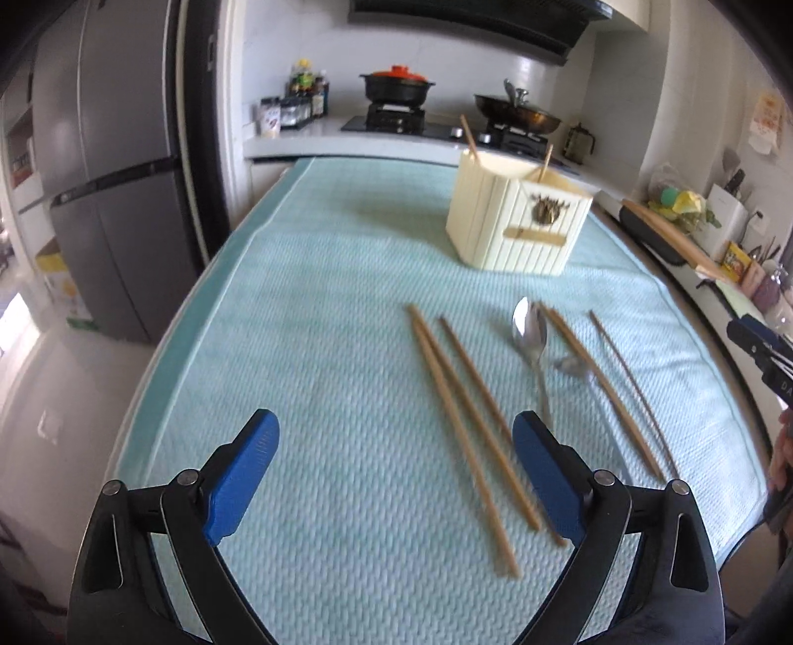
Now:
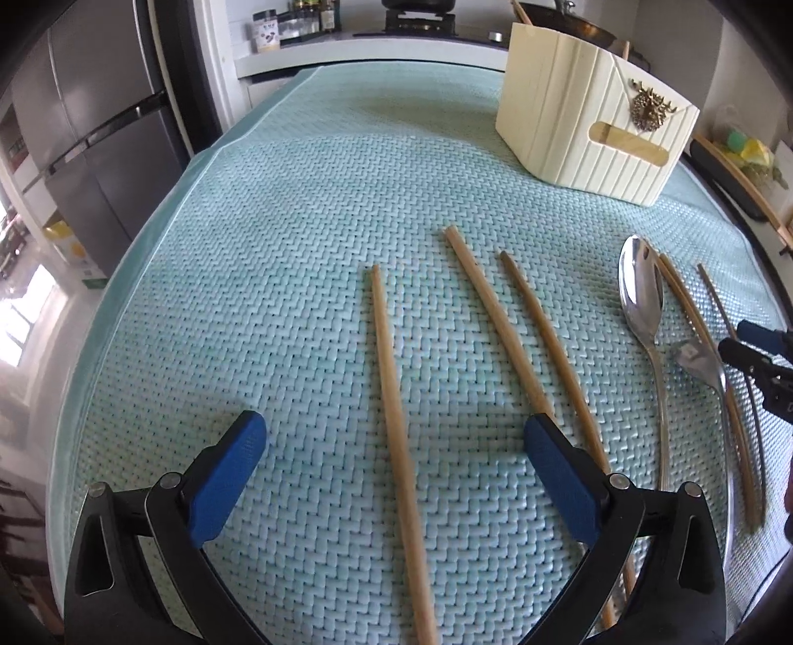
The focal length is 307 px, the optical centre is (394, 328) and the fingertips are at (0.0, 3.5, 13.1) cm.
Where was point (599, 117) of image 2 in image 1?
[509, 223]
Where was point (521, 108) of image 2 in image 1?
[461, 218]
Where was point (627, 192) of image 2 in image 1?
[535, 268]
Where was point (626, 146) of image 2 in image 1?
[532, 238]
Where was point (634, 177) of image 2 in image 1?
[540, 258]
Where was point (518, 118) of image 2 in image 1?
[458, 226]
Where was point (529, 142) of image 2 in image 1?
[464, 243]
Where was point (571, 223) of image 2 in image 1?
[489, 295]
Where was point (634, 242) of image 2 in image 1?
[528, 301]
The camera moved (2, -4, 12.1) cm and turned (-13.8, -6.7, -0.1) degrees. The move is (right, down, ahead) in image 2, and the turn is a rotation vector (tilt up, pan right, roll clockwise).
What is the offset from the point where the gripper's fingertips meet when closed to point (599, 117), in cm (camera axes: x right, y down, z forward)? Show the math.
In image 1: (509, 223)
Lens distortion: too large to triangulate
Depth by eye: about 14.1 cm
Right of the camera: about 14.5 cm
Down from the camera: about -14.9 cm
From the fingertips = (right, down, depth) - fingertips = (14.5, -14.9, 14.1) - (0.0, 3.5, 13.1) = (14.5, -18.4, 1.0) cm
Between the fingers? no
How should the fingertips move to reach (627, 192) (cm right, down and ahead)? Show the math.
In image 1: (535, 268)
Lens distortion: too large to triangulate
Depth by eye: about 19.2 cm
Right of the camera: about 20.6 cm
Down from the camera: about -12.0 cm
From the fingertips = (right, down, depth) - fingertips = (20.6, -12.0, 19.2) - (0.0, 3.5, 13.1) = (20.6, -15.5, 6.1) cm
Between the fingers? no
